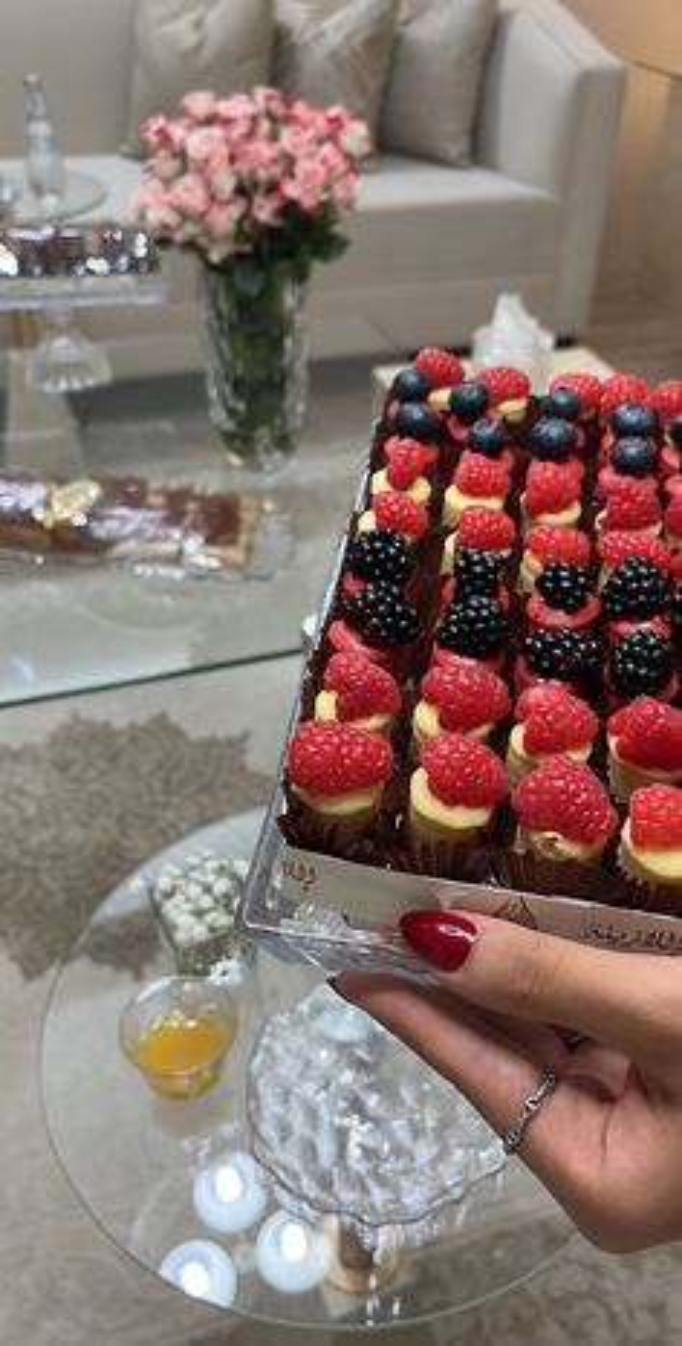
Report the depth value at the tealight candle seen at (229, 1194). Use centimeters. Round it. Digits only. 82
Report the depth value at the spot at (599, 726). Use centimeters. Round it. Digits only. 66
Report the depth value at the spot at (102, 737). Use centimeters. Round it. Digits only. 114
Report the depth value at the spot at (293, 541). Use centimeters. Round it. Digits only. 104
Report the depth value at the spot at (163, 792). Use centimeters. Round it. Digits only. 110
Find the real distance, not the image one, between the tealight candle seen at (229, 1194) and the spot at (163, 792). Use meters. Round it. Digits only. 0.32
